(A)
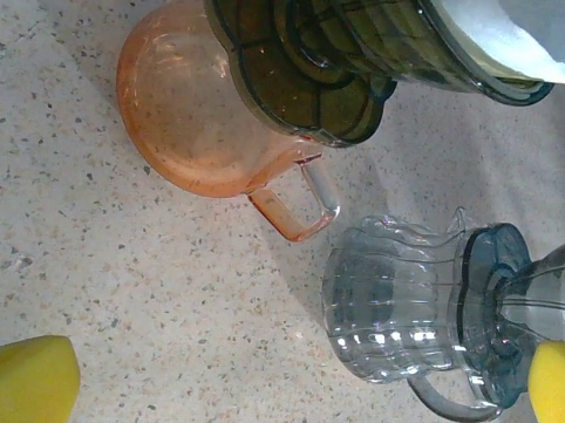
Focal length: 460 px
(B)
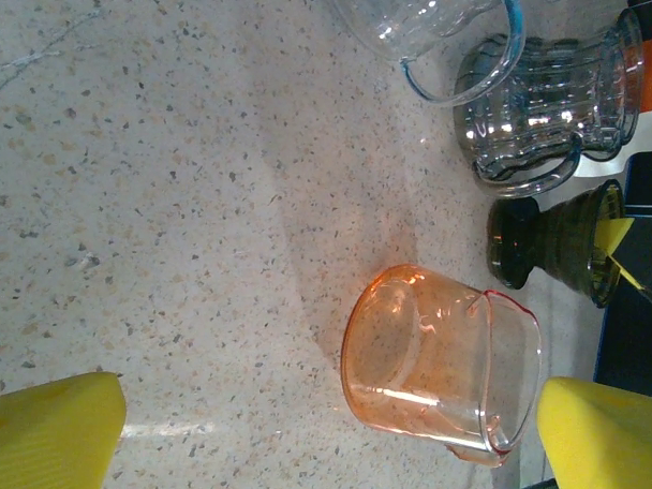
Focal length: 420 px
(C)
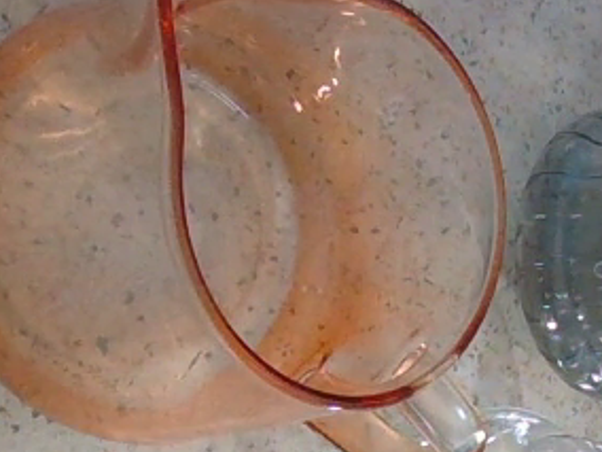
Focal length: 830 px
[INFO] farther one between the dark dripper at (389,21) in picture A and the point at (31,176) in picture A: the point at (31,176) in picture A
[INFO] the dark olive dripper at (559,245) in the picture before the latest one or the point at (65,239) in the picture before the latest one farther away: the dark olive dripper at (559,245) in the picture before the latest one
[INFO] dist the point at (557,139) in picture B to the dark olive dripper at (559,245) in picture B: 10.0 centimeters
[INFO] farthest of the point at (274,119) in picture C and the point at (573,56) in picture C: the point at (573,56) in picture C
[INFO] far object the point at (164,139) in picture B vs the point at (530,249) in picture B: the point at (530,249) in picture B
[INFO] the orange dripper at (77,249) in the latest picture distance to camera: 20.6 centimeters
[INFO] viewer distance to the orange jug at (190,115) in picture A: 23.7 centimeters
